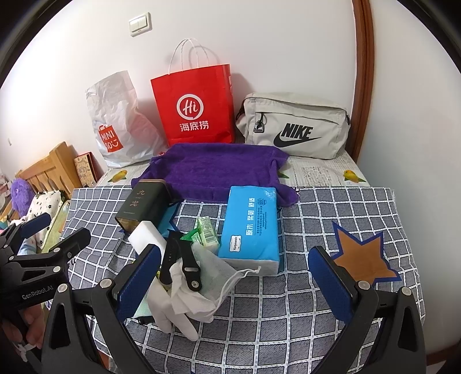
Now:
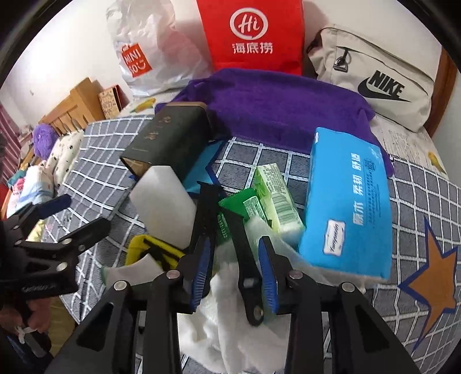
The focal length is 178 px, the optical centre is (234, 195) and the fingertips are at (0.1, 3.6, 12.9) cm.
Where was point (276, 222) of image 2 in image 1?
[205, 242]
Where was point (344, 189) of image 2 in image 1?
[242, 219]
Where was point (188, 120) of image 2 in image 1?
[155, 192]
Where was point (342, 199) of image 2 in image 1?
[239, 224]
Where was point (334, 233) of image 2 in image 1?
[235, 241]
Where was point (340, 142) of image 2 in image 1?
[243, 192]
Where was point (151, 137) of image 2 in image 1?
[134, 205]
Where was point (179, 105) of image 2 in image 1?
[148, 181]
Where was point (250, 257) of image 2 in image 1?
[194, 259]
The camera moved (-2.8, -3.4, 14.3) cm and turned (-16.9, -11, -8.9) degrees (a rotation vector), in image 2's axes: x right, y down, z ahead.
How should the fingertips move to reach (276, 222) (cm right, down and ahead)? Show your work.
In image 1: (205, 242)
Lens distortion: small
Corrected for the turn = (205, 242) rotated by (16.9, 11, 8.9) degrees = (237, 186)
Shift in x = 237 - 276 = -39 px
Pixels from centre = 237 - 234 = 3 px
Depth = (focal length × move right - pixels from centre × move ahead) / shift = (178 × (-2.8) - 3 × 14.3) / (-39) = (-498.4 - 42.9) / (-39) = -541.3 / (-39) = 13.9 cm
Right of the camera ≈ 3.4 cm
Down from the camera ≈ 2.2 cm
Offset = (right, down, depth) - fingertips = (3.4, 2.2, 13.9) - (0.1, 3.6, 12.9) = (3.3, -1.4, 1.0) cm
Is that point where the fingertips would close? maybe
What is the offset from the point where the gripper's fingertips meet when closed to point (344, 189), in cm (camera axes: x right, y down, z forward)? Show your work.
In image 1: (242, 219)
Lens distortion: too large to triangulate
Estimated depth ≈ 13.1 cm
Right of the camera ≈ 9.5 cm
Down from the camera ≈ -0.5 cm
Offset = (right, down, depth) - fingertips = (9.5, -0.5, 13.1) - (0.1, 3.6, 12.9) = (9.4, -4.1, 0.2) cm
Is that point where the fingertips would close? no
